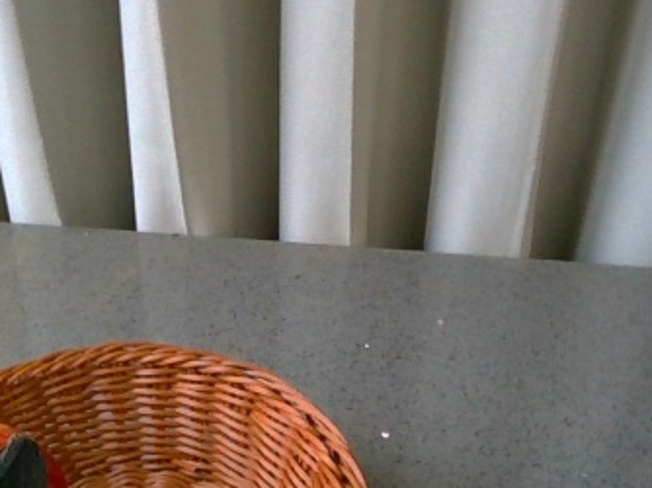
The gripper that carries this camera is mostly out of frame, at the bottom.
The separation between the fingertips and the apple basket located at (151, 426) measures 0.342 m.
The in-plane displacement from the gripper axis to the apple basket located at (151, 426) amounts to 0.081 m left and 0.207 m down.
